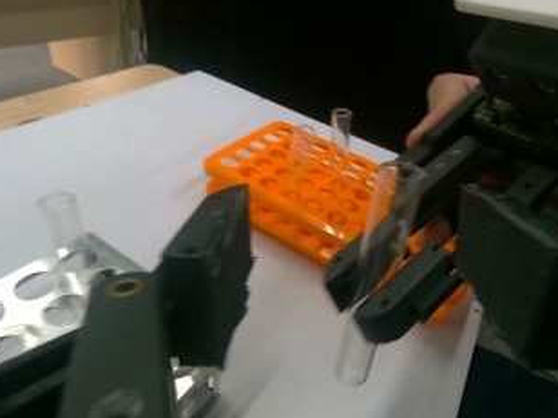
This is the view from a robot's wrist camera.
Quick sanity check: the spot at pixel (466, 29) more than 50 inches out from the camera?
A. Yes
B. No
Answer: B. No
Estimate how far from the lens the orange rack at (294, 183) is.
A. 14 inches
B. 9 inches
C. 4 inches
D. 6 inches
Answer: A. 14 inches
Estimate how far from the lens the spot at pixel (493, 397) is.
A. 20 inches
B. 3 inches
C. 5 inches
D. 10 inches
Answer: D. 10 inches
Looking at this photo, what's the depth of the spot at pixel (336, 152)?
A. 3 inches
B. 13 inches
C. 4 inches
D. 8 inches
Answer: B. 13 inches
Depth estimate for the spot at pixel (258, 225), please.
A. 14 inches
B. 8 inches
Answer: A. 14 inches
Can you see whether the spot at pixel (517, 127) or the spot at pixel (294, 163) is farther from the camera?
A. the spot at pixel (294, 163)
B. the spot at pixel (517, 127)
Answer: A. the spot at pixel (294, 163)
